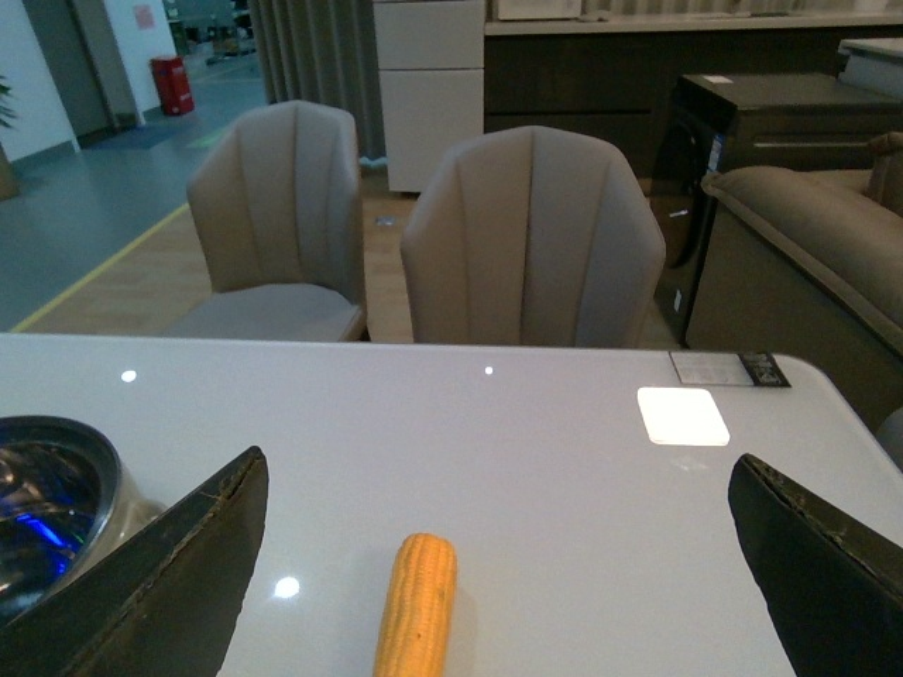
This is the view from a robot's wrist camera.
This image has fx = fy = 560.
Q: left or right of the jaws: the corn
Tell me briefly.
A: Looks like left.
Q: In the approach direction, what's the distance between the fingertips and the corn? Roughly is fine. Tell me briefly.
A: It's 175 millimeters.
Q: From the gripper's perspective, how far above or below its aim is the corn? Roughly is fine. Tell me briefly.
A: Around 287 millimeters down, I think.
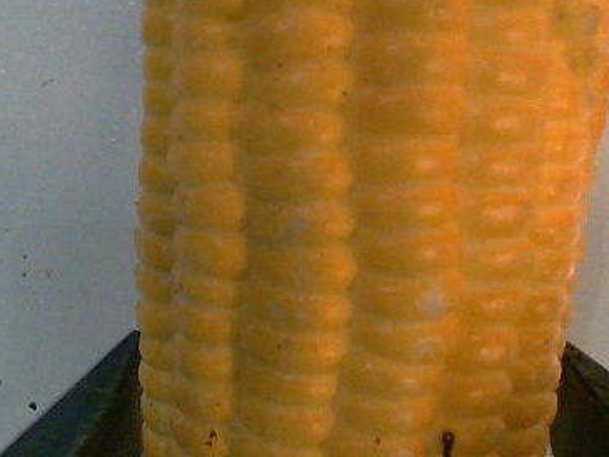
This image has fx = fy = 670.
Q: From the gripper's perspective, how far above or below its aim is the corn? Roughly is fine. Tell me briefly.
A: Around 42 millimeters up, I think.
